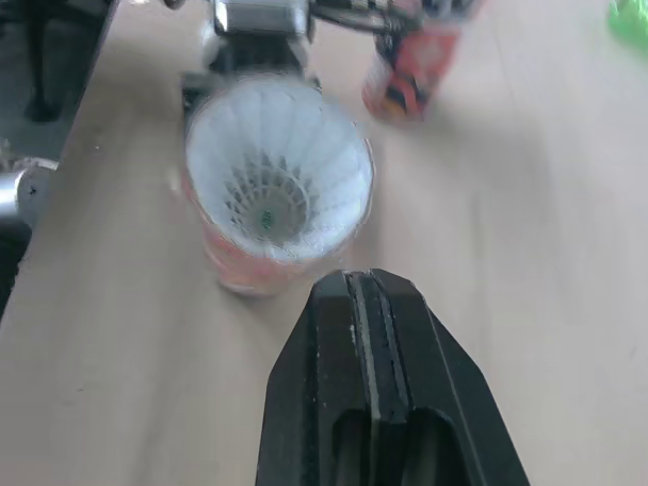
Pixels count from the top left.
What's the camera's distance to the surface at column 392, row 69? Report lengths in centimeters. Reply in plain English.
It's 29.9 cm away.
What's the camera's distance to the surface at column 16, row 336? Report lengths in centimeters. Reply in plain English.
It's 24.0 cm away.
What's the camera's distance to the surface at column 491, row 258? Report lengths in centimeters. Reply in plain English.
It's 32.0 cm away.
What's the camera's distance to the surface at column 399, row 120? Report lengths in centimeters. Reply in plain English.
It's 35.1 cm away.
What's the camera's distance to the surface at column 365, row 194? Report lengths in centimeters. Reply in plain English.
It's 15.5 cm away.
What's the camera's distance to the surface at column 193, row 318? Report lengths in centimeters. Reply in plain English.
It's 26.2 cm away.
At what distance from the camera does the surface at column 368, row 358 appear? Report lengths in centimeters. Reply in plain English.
I'd estimate 6.3 cm.
